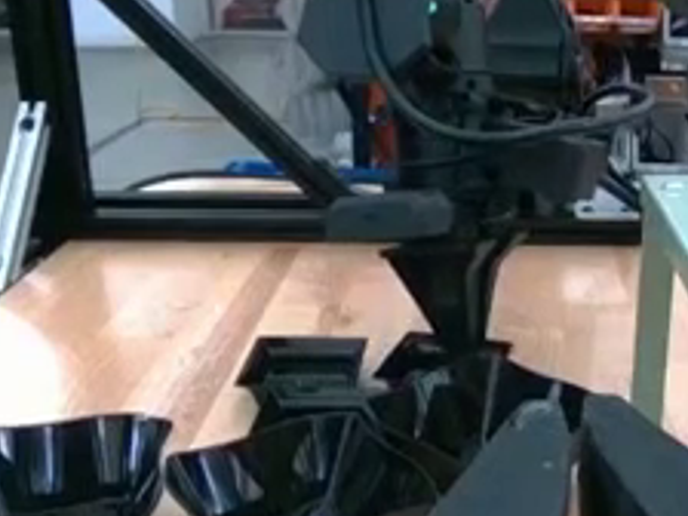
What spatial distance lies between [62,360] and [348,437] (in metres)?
0.233

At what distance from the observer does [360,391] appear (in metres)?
0.502

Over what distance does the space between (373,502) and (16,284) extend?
40.1 cm

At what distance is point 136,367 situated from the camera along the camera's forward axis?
0.574m

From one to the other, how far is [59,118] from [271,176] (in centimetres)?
20.6

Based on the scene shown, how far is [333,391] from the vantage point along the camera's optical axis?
50.4 cm

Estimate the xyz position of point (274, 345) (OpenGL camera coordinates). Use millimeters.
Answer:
(-37, -49, -563)

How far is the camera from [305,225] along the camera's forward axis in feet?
2.539

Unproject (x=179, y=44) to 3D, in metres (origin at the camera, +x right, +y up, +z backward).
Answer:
(-0.117, 0.156, -0.748)

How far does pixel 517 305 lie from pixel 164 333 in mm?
223

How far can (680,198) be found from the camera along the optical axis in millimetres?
376

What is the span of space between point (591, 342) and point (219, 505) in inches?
10.49

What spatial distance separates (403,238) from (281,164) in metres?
0.341

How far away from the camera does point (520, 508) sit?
0.248 ft

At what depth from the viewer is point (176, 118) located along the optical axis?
344.7cm

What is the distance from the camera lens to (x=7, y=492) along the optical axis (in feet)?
1.365

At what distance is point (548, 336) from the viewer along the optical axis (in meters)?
0.592

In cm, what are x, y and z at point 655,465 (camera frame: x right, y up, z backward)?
(2.7, -1.8, -8.2)
